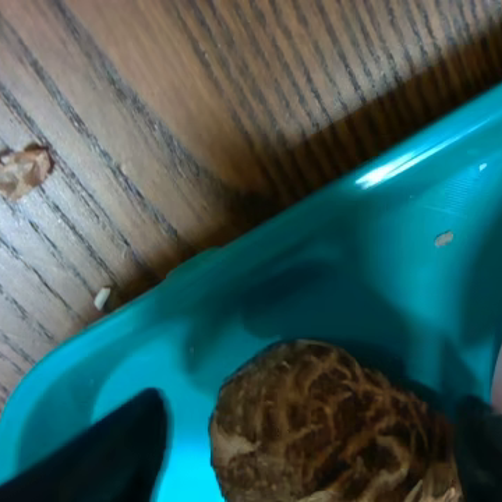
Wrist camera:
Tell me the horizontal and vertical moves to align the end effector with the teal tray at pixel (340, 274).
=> right by 0.3 inches, then up by 1.0 inches
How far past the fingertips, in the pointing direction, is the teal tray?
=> 0.5 inches
